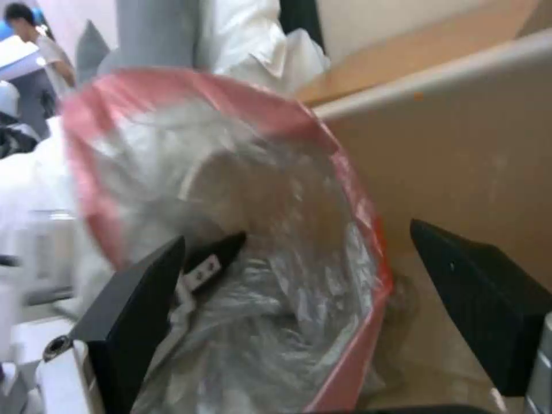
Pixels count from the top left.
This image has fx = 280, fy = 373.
### Between the spot at (34, 191) and the spot at (463, 18), how much farther out is the latter? Measure in centimetres. Tell me briefly.
10.1 cm.

### Between the spot at (356, 58) and the spot at (97, 60), how much farther out is the latter? Measure in centimetres. Tell me briefly.
46.3 cm.

### Between the spot at (440, 43) and the spot at (277, 87), how much farther out is the latter? Measure in centimetres. Tell me briefly.
27.0 cm.

